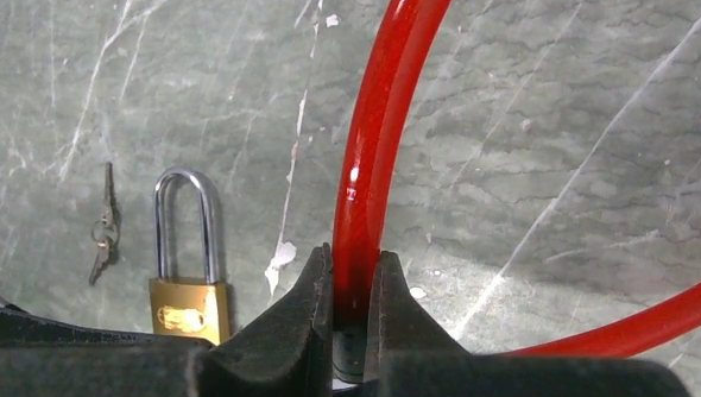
Looking through the camera, the spot at pixel [155, 327] is about 33.1 cm away.
Between the spot at pixel [424, 158] and the spot at pixel [695, 38], the more distant from the lens is the spot at pixel [424, 158].
The estimated depth of the spot at pixel [632, 295] from the camera is 20.4 cm.
The range offset of the spot at pixel [594, 224] beyond the spot at pixel [387, 334] is 12.5 cm.
The spot at pixel [695, 38] and the spot at pixel [155, 327] sit about 32.4 cm from each other.
The camera is separated from the spot at pixel [132, 313] by 35.9 cm.
The spot at pixel [387, 334] and the spot at pixel [424, 158] sit about 16.7 cm from each other.
